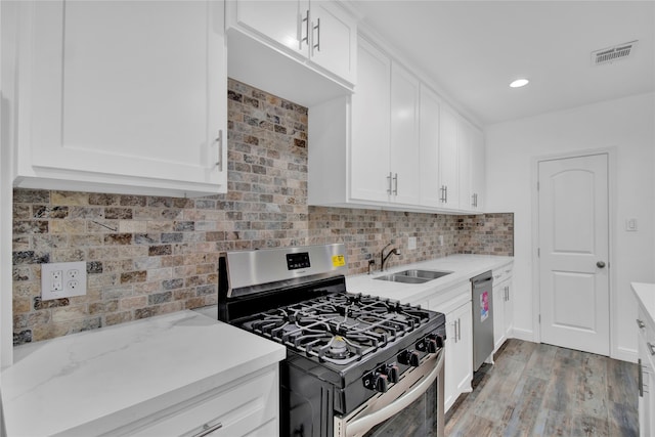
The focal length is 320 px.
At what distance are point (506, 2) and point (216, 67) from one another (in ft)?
5.33

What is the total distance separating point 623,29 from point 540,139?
5.58ft

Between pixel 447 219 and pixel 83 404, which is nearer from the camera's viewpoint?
pixel 83 404

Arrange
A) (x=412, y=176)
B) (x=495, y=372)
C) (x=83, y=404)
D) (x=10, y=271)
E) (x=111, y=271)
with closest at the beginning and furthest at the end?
(x=83, y=404), (x=10, y=271), (x=111, y=271), (x=412, y=176), (x=495, y=372)

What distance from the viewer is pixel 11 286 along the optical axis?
89 cm

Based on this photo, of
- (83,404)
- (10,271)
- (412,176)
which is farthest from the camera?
(412,176)

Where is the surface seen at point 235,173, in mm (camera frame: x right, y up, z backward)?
(-461, 227, -1599)

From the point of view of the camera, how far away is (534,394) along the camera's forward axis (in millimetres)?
2453

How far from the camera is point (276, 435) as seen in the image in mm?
980

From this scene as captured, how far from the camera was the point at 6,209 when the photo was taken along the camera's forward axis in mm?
870

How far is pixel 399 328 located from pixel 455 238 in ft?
10.4

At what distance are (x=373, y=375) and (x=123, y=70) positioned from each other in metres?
1.20

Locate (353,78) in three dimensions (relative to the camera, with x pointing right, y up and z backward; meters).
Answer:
(0.14, 0.75, -1.71)

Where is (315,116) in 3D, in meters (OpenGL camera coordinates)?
(-0.07, 0.63, -1.95)

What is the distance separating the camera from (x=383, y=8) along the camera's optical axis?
1774mm

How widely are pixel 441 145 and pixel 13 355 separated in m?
2.90

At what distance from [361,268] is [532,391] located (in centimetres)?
167

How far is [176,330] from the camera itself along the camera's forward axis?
3.74ft

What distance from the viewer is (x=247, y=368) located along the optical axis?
89cm

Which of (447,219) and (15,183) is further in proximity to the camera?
(447,219)

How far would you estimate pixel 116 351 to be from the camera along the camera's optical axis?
95cm

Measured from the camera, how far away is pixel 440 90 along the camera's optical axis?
279cm

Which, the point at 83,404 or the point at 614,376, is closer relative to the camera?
the point at 83,404
